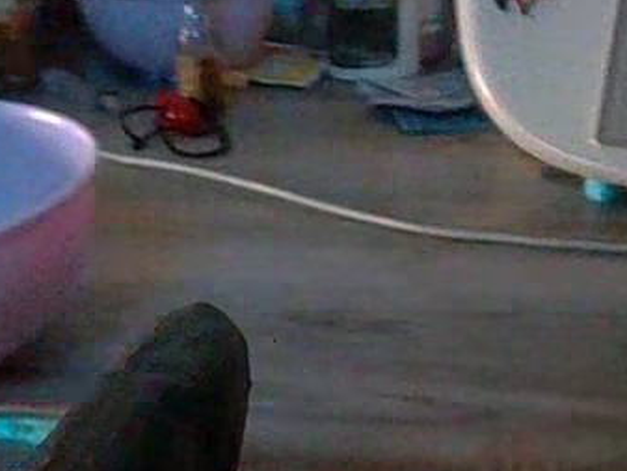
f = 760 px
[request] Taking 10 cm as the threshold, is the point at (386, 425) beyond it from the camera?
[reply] yep
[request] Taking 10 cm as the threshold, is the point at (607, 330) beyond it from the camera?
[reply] yep
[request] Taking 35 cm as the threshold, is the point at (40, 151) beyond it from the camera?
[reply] nope
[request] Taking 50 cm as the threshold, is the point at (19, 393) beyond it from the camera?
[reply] nope
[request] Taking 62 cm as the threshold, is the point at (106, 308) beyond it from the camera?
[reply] nope
